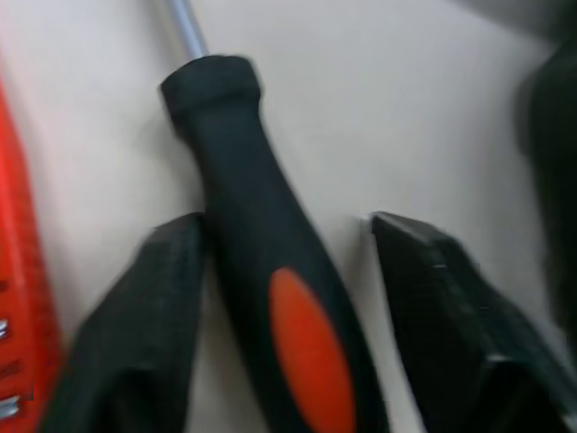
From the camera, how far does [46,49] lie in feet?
0.329

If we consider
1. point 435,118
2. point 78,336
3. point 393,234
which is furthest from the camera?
point 435,118

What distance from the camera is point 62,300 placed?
0.091 metres

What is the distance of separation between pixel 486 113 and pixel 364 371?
0.076 metres

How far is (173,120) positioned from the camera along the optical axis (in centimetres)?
9.5

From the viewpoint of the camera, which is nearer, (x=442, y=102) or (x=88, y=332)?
(x=88, y=332)

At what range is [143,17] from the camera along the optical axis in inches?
4.12

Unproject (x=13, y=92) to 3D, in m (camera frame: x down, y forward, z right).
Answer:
(-0.030, 0.098, -0.066)

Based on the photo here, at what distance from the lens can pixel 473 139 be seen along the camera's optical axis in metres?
0.112

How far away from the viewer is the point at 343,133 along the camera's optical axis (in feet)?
0.353

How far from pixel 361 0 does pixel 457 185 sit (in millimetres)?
57

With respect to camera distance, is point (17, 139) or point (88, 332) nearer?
point (88, 332)

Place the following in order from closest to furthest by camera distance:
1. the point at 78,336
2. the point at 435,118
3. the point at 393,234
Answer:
the point at 78,336 → the point at 393,234 → the point at 435,118

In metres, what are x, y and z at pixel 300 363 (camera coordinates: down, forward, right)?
(0.027, 0.079, 0.002)

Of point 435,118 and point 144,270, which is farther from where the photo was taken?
point 435,118

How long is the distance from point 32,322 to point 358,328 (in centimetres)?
6.5

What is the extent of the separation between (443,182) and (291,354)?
0.195 feet

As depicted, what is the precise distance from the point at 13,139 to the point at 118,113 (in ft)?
0.078

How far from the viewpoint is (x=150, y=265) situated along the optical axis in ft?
0.242

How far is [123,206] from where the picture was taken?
0.318ft

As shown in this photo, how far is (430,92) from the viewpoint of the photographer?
113 millimetres

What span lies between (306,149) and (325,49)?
2.9cm

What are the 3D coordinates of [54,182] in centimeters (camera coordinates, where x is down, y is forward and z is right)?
(-0.8, 9.6, -5.5)
